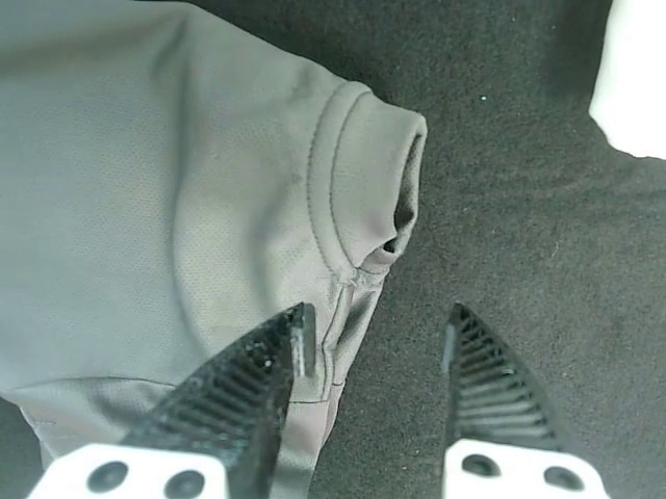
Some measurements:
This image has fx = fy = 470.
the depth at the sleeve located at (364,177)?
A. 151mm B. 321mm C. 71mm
A
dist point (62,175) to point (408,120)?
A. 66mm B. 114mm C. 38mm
B
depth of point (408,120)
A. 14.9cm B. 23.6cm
A
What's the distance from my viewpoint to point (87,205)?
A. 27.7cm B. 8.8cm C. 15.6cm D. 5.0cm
C
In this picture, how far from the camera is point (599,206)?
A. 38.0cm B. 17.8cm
B
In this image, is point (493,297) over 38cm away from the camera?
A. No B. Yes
A
